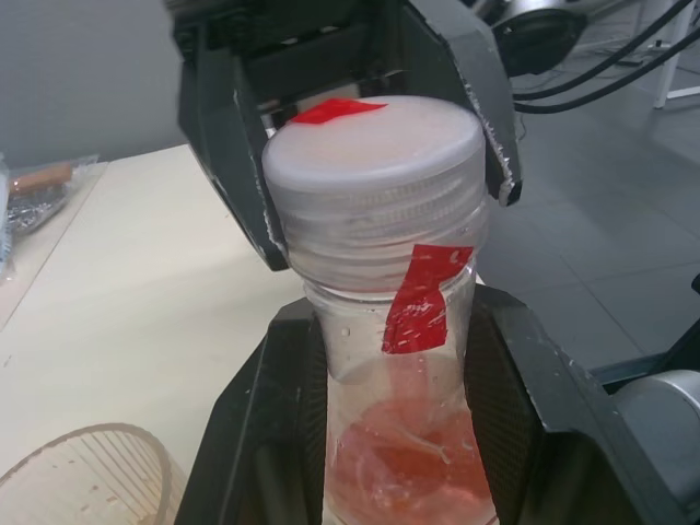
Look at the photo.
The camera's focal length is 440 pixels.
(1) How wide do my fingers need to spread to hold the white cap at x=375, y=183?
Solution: Around 0.032m.
